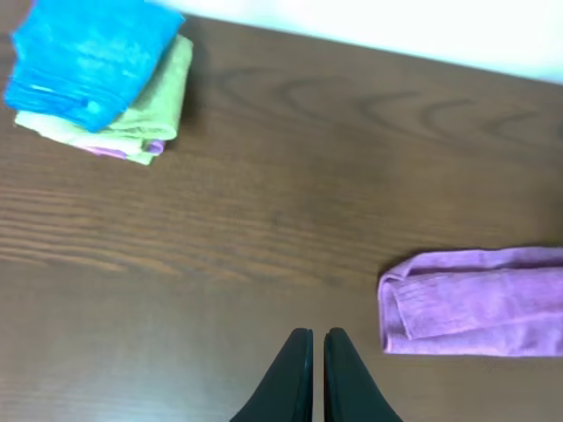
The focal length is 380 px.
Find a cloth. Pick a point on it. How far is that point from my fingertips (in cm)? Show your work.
Where the fingertips would meet: pixel (313, 346), depth ~ 9.5 cm
Cloth: pixel (507, 303), depth ~ 47.0 cm
Forward = object depth - fingertip depth = 47.0 - 9.5 = 37.5 cm
Right of the fingertips ~ 23.7 cm
Down from the fingertips ~ 7.9 cm
Total distance = sqrt(forward**2 + right**2 + down**2) = sqrt(37.5**2 + 23.7**2 + 7.9**2) = 45.1 cm
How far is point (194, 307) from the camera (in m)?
0.415
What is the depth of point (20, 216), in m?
0.404
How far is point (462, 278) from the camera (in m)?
0.470
